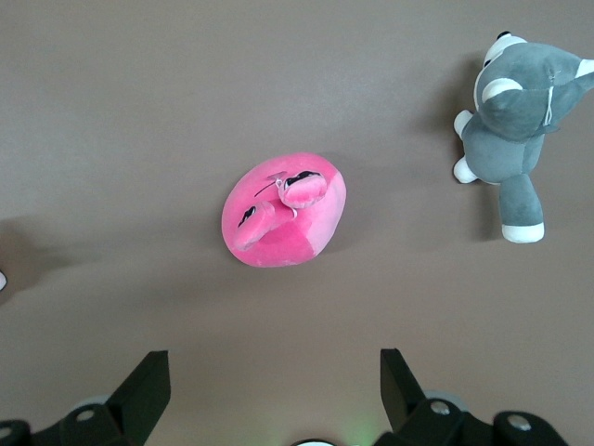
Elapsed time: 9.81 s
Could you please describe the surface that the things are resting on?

A plain, smooth greyish-beige surface

Depth of the pink toy located at (x=283, y=212) from the viewer? Measure in cm.

Around 42.8 centimetres.

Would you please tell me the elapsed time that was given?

9.81 s

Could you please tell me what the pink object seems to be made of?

It seems to be made of soft, plush fabric.

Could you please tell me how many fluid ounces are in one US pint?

16 US fluid ounces

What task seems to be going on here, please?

Possibly picking up soft toys

What distance separates the grey-and-white husky plush located at (x=515, y=103) from the camera? Measure in cm.

Around 40.9 centimetres.

